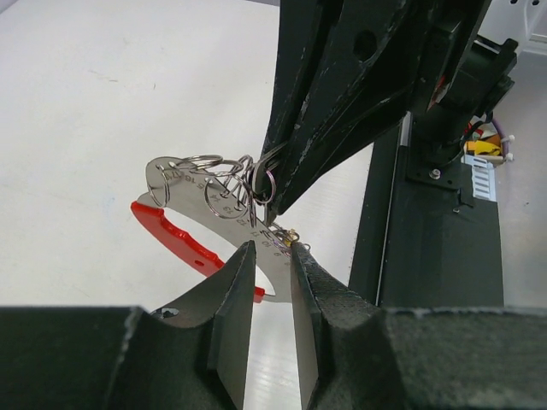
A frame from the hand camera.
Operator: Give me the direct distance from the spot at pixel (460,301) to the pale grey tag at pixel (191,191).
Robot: 0.327 m
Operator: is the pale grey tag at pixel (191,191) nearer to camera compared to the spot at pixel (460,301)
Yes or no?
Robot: Yes
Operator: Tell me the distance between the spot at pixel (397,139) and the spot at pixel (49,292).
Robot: 0.473 m
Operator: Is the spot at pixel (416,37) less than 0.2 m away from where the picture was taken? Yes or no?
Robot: Yes
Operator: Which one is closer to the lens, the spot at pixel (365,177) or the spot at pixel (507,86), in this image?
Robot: The spot at pixel (507,86)
